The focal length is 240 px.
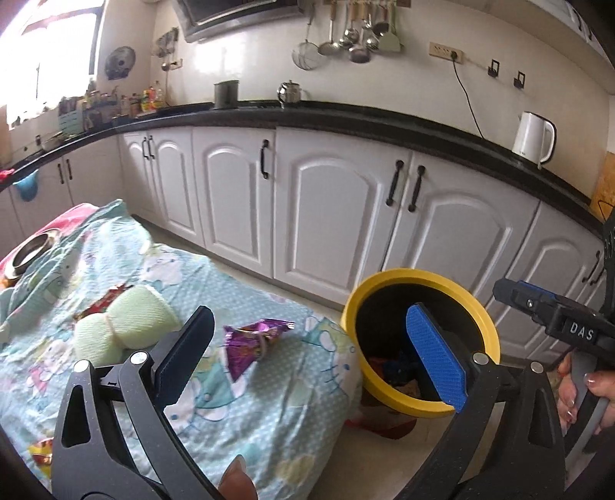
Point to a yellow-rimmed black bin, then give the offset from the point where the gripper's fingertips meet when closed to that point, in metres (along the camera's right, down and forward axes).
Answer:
(418, 276), offset (0.208, 0.024, 0.275)

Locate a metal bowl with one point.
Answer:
(30, 250)

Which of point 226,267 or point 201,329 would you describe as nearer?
point 201,329

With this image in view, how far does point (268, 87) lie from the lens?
1112mm

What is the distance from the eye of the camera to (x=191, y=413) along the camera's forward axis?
14.8cm

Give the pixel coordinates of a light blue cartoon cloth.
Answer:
(215,276)

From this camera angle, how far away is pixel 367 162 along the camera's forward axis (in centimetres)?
58.5

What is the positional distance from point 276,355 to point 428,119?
1120mm

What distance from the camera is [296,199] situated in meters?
0.737

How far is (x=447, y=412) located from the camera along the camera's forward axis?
190 millimetres

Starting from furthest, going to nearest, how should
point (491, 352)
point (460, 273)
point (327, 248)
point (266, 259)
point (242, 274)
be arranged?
point (242, 274), point (266, 259), point (327, 248), point (460, 273), point (491, 352)

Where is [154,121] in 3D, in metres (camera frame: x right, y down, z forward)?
(-0.710, -0.571, 0.822)

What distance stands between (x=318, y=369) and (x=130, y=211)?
1.789 m

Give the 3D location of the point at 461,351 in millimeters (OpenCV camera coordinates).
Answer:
(58, 40, 69)

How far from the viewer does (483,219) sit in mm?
500

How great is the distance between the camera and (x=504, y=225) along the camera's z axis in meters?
0.475

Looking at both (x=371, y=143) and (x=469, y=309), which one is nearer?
(x=469, y=309)

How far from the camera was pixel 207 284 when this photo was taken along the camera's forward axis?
0.281 m

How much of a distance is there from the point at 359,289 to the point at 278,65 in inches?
49.73

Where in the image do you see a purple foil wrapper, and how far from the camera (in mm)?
[254, 340], 197 mm

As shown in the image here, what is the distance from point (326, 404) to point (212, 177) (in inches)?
34.50
